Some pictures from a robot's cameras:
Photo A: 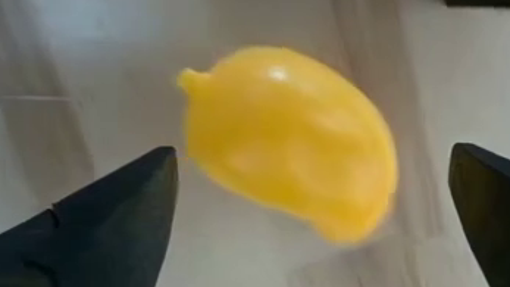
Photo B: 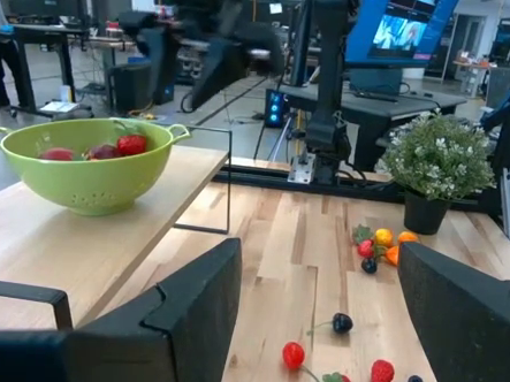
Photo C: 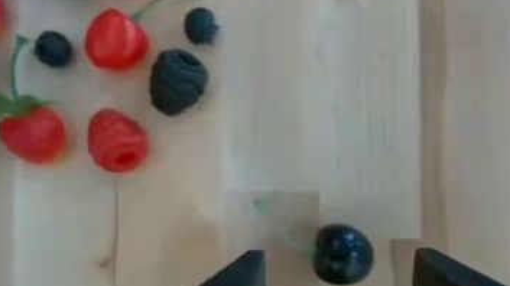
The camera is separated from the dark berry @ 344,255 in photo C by 18.4 cm.
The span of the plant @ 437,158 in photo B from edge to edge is 18.5 cm.
